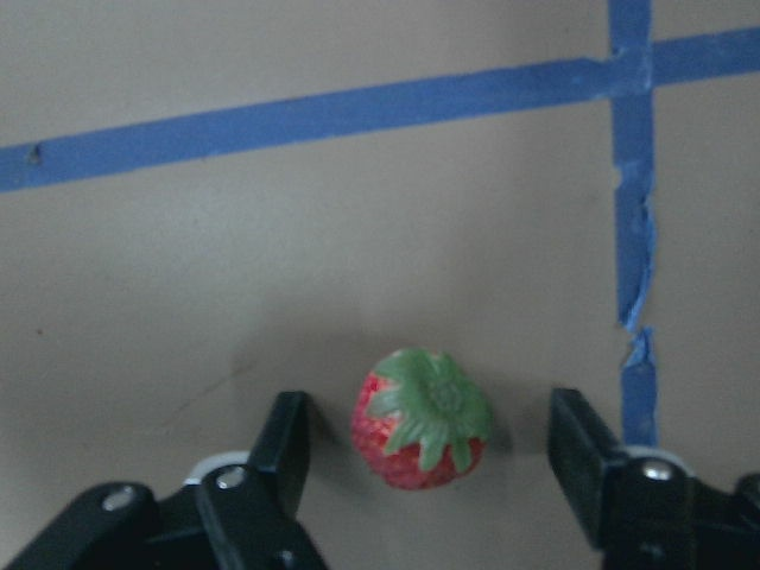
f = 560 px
- how far away is the strawberry from the camera in this shot
Reply in plain English.
- Its depth is about 0.125 m.
- Planning a pinch grasp: is the strawberry narrower than the 0.05 m finger gap? Reply YES or NO.
- YES
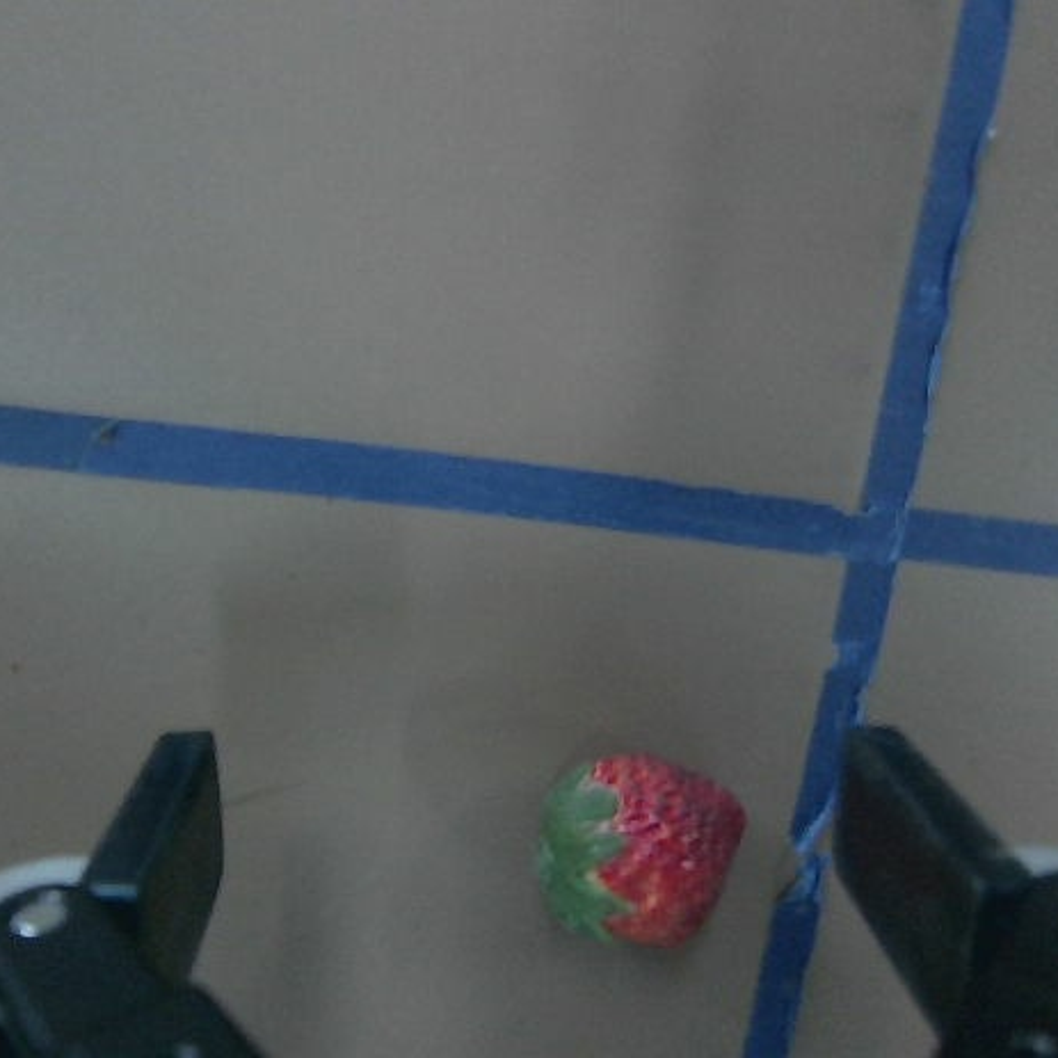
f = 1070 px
- how far away is the strawberry from the camera in this shot
Reply in plain English.
- Its depth is about 0.179 m.
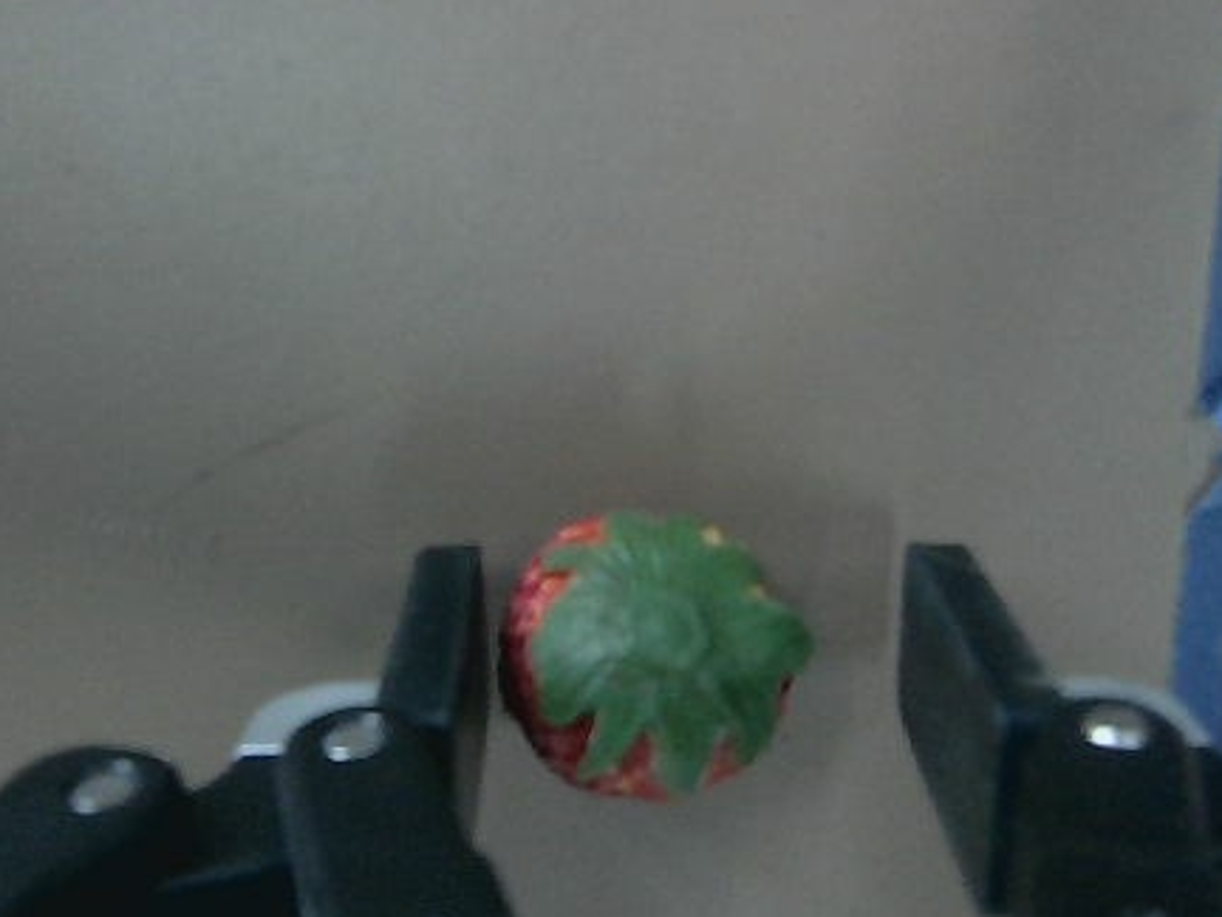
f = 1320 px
- how far away is the strawberry from the camera in this shot
Reply in plain English.
- Its depth is about 0.129 m.
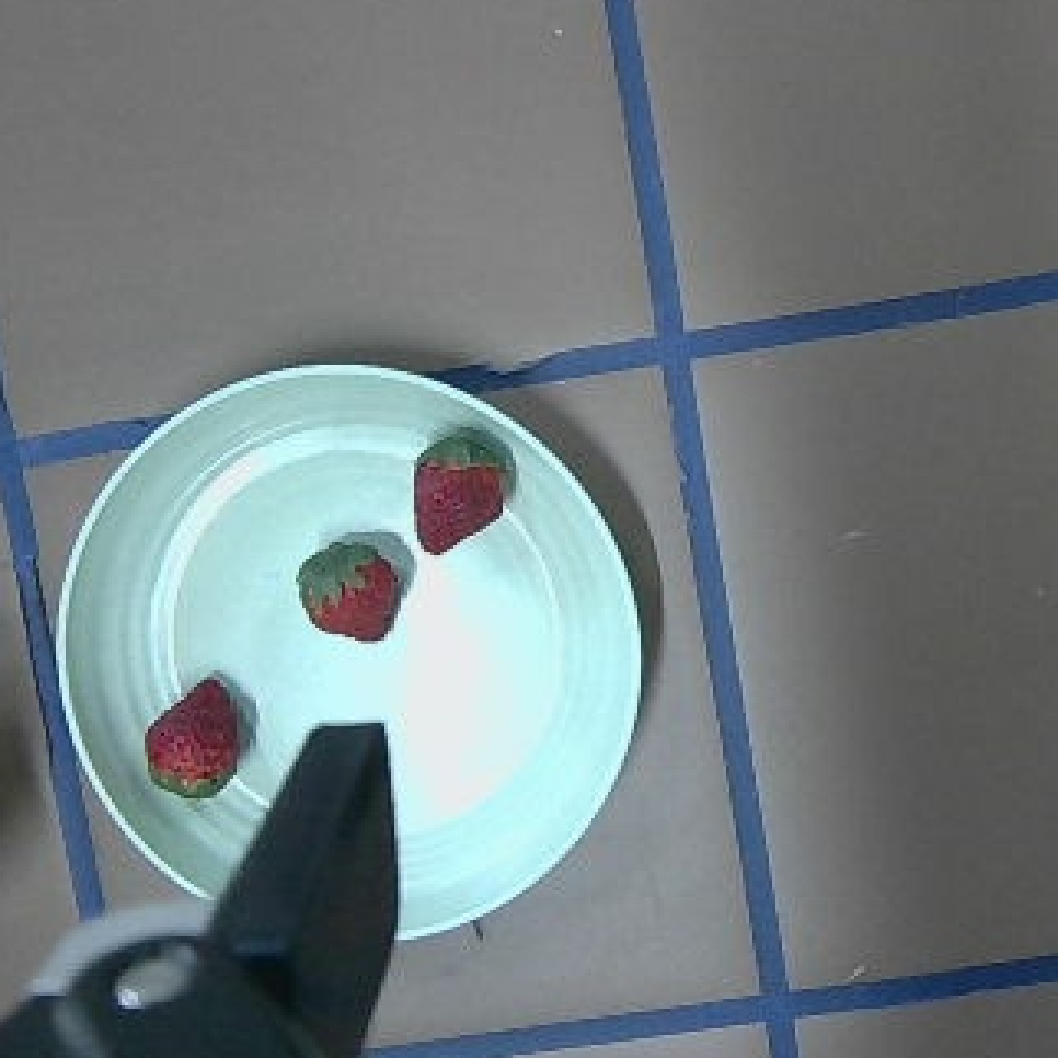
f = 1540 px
- how far away is the plate @ (497,685) from the camera in this shot
Reply in plain English.
- Its depth is about 0.531 m.
